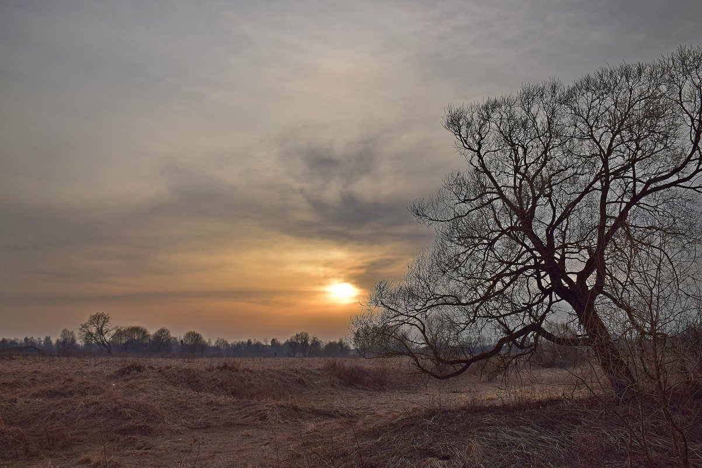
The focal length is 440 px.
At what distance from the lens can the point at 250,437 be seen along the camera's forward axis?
12.8 metres

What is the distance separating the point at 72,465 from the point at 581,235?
12.7m

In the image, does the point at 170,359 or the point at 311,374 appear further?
the point at 170,359

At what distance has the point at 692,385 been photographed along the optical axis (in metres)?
7.42

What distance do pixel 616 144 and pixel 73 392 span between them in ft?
61.7

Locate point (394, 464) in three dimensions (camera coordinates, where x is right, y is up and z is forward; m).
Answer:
(0.78, -4.15, 7.90)

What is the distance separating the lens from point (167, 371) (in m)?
22.7

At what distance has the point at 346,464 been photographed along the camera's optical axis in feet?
27.7

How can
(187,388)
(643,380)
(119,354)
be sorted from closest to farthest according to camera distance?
(643,380), (187,388), (119,354)

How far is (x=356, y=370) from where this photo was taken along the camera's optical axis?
3108cm

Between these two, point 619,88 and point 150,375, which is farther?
point 150,375

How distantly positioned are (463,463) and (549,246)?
5467mm

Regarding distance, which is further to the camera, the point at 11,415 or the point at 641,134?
the point at 11,415

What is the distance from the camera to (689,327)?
19.5ft

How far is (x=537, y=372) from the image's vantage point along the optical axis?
14562mm

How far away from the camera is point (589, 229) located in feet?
32.5

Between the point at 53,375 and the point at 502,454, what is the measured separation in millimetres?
21307

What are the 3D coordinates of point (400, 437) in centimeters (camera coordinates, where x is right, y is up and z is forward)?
(105, -431, 930)

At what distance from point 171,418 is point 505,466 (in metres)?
11.4

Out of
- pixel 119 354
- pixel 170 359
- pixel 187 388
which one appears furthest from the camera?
pixel 119 354

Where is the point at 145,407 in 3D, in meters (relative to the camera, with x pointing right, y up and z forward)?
(-6.72, -5.68, 14.36)

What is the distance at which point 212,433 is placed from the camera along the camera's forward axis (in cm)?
1343

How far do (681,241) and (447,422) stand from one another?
632 centimetres
